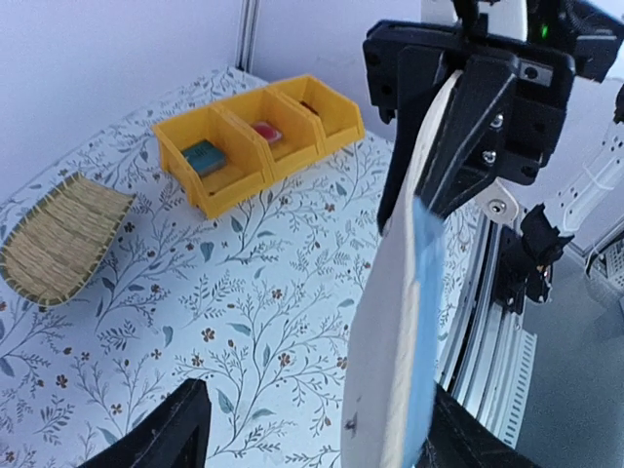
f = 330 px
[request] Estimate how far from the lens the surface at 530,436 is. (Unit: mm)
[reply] Around 353 millimeters
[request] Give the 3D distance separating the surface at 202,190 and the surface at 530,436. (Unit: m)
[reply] Around 0.603 meters
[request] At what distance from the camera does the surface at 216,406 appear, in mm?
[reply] Around 325 millimeters
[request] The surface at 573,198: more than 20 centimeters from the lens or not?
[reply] Yes
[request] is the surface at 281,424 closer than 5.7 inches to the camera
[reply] No
